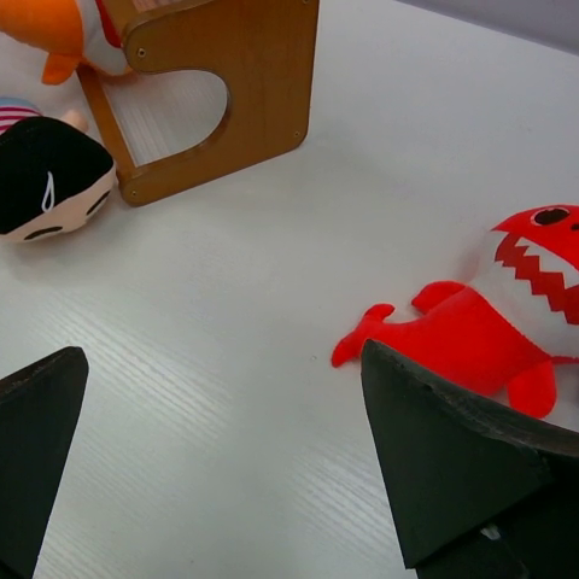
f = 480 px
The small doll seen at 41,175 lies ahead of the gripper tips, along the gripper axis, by 22.9 centimeters.
